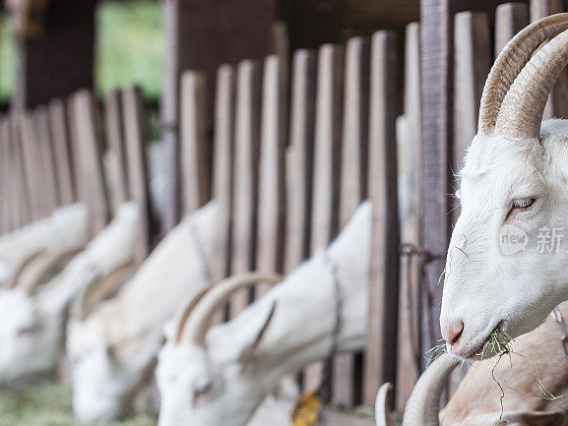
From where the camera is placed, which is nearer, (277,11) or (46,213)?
(46,213)

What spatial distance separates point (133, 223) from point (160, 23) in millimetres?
14945

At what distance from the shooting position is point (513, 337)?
2316 mm

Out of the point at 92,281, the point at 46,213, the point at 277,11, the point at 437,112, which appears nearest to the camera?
the point at 437,112

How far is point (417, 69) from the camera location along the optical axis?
154 inches

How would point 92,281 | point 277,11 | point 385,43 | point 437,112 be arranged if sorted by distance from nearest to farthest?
point 437,112 < point 385,43 < point 92,281 < point 277,11

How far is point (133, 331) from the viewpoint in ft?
16.7

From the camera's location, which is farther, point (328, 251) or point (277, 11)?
point (277, 11)

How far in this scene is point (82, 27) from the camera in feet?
30.0

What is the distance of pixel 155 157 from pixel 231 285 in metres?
4.16

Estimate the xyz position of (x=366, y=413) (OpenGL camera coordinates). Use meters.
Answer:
(0.35, -0.85, -4.00)

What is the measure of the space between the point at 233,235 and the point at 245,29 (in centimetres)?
157

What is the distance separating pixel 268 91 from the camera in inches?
197

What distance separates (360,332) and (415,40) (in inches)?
52.5

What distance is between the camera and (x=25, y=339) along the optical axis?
5841 mm

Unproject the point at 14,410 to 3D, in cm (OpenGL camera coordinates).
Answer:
(-165, -121, -586)

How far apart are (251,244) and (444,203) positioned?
1809mm

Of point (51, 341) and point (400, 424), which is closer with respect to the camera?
point (400, 424)

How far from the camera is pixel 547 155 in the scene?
7.43 feet

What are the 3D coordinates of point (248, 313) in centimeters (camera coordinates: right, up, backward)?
(-16, -44, -417)

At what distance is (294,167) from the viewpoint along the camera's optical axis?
4756 mm

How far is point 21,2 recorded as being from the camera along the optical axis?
8677 mm

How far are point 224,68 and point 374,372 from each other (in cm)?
213
